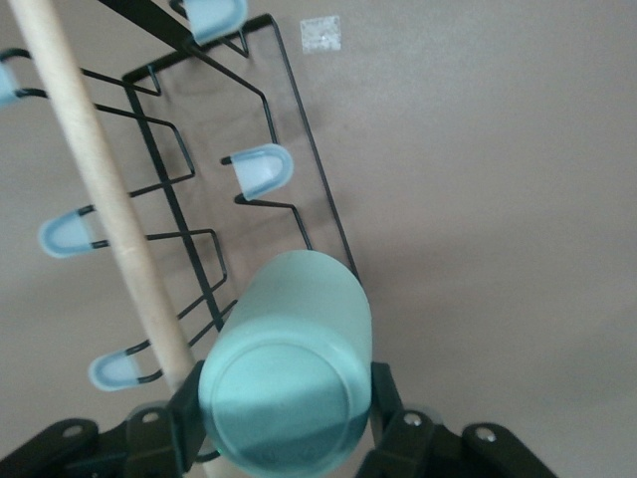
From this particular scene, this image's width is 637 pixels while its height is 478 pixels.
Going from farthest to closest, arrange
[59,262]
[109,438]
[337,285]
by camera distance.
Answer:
[59,262] → [337,285] → [109,438]

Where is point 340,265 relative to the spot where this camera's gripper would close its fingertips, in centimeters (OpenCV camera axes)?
(2.0, -4.8, 1.7)

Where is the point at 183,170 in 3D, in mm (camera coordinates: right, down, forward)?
(-116, -59, 323)

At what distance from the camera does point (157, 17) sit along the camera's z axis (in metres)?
0.233

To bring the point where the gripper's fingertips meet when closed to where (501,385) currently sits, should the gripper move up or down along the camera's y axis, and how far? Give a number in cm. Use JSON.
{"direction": "down", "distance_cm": 6.3}

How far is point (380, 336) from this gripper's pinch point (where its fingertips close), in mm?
178

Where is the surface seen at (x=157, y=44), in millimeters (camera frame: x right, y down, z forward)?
(-131, -158, 306)

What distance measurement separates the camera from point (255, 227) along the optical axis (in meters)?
0.324

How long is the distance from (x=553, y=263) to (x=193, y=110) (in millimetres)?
312

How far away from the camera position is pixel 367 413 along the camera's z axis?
4.71 inches

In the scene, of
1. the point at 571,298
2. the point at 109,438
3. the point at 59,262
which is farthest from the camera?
the point at 59,262

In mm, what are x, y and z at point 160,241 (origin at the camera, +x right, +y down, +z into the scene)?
(-141, 1, 338)

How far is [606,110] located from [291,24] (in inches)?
9.44

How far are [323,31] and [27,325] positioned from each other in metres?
0.384

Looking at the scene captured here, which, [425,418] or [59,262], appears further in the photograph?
[59,262]

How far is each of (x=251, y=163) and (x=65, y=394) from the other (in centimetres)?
36.3

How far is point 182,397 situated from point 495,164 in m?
0.267

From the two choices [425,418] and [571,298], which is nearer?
[425,418]

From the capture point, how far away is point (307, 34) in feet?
0.957

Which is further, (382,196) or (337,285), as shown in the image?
(382,196)

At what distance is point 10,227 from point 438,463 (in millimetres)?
413

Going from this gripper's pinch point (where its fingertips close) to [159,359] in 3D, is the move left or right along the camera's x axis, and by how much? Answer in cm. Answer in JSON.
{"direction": "left", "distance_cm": 5.5}

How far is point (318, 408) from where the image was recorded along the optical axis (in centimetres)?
11.4

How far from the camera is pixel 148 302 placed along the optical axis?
0.496 feet

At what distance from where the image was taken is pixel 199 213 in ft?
1.077

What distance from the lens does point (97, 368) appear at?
190 mm

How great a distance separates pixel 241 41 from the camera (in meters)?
0.297
